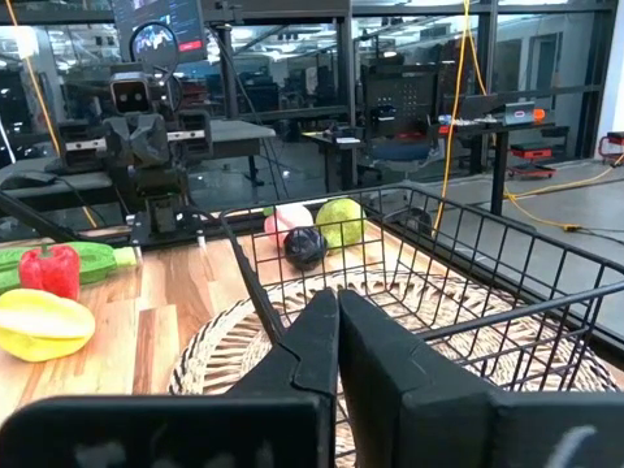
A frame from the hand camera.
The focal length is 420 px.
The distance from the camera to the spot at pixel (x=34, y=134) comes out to 10.7 ft.
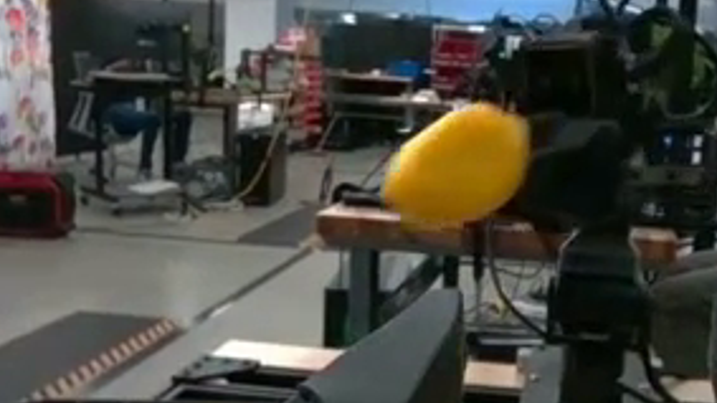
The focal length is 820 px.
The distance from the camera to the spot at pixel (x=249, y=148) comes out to 18.4 ft.
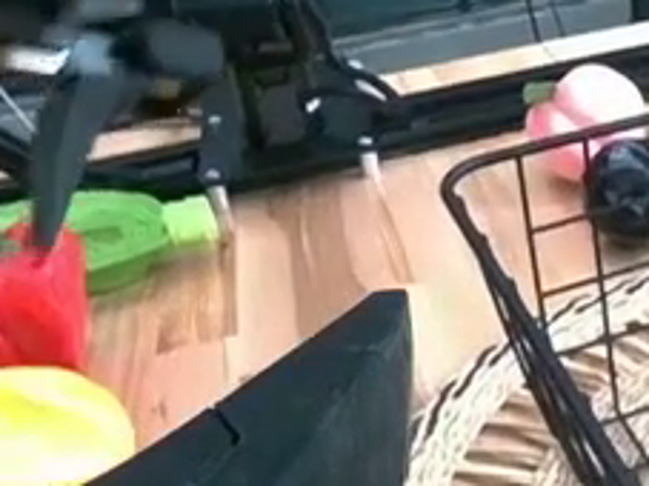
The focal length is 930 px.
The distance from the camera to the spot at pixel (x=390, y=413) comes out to 0.3 ft.
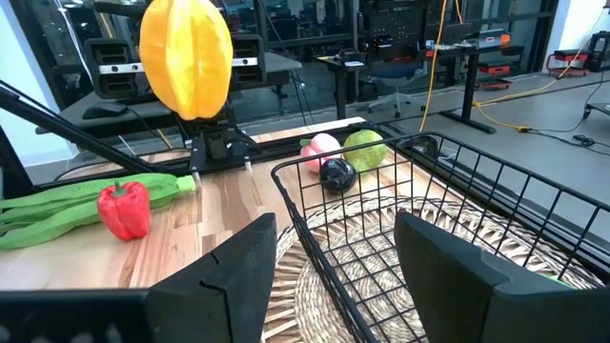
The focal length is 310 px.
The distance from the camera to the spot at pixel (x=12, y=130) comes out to 8.5 ft.
